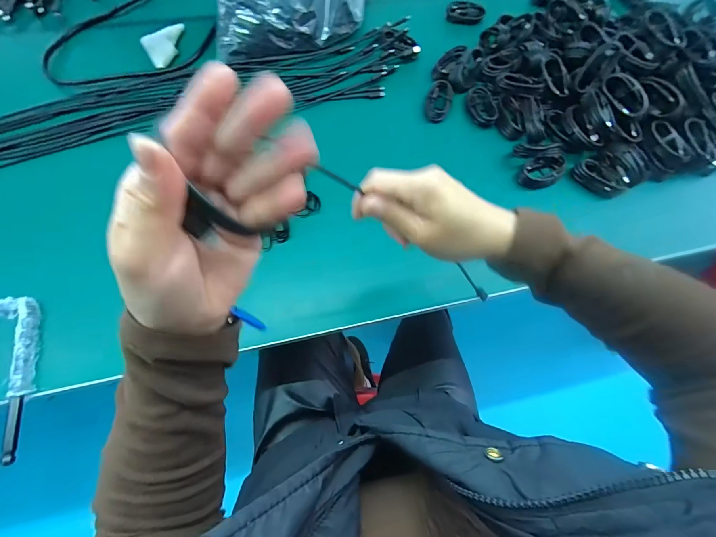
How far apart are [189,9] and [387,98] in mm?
455

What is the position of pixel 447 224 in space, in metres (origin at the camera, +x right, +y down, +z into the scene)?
(0.065, -0.032, 0.235)

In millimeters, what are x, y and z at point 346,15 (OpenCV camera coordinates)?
(-19, -425, 542)

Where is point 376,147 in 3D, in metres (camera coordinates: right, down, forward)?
(0.030, -0.194, 0.516)

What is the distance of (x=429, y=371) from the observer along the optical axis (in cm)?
61.1

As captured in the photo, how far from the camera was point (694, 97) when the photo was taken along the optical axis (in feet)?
1.542

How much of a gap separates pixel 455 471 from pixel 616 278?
17.4 centimetres

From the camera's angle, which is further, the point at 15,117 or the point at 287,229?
the point at 15,117

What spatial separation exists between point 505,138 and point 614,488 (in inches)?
19.12

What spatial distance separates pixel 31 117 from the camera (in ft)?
1.622

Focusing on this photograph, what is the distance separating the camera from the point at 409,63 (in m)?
0.556

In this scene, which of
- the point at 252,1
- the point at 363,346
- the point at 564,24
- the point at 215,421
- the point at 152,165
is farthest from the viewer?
the point at 363,346

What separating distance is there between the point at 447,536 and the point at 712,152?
0.625m

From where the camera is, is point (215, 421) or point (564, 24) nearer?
point (215, 421)

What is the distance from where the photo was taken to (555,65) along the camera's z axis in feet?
1.675

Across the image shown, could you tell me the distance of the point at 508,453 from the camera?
201 millimetres

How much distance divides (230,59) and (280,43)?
0.087 meters

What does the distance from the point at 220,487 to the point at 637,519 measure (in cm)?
29.7

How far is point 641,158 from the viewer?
1.567 feet

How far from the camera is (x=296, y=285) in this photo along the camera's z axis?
1.472 feet

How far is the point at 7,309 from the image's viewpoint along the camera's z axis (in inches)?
14.95

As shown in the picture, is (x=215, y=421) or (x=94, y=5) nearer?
(x=215, y=421)

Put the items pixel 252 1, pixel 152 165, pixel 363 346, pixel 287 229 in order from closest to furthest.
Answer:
1. pixel 152 165
2. pixel 287 229
3. pixel 252 1
4. pixel 363 346
